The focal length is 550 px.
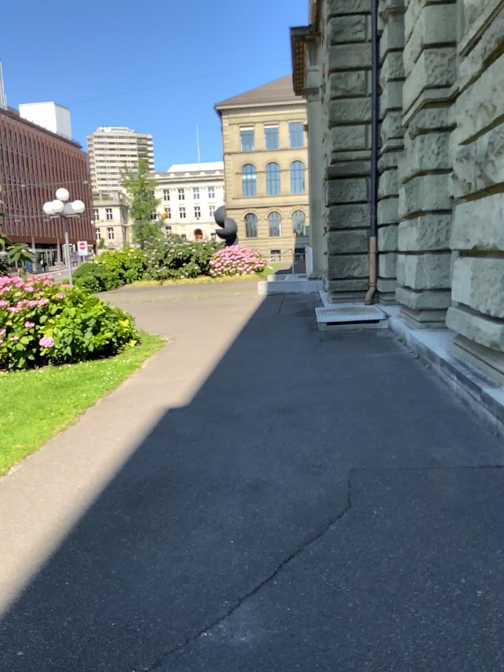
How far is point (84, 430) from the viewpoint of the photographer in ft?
15.6

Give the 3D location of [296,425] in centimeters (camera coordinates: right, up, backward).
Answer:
(37, -78, -450)

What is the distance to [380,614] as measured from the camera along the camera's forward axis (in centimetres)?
223

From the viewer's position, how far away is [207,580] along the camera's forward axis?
8.28ft

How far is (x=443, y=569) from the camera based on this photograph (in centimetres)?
249

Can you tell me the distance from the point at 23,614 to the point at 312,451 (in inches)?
84.8

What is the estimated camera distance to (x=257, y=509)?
3150 millimetres

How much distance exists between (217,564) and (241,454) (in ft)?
4.41

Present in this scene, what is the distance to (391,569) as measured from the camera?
252 centimetres

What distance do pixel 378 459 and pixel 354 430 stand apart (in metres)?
0.58

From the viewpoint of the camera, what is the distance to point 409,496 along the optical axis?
3.20 metres

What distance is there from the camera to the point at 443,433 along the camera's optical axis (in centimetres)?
415

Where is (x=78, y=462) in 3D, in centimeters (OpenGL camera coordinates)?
(-125, -97, -402)

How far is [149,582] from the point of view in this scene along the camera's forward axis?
2523mm

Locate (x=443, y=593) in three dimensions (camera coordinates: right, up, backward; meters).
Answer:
(0.81, -1.12, -2.33)

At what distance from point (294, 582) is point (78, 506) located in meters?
1.48

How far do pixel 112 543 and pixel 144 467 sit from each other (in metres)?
0.97
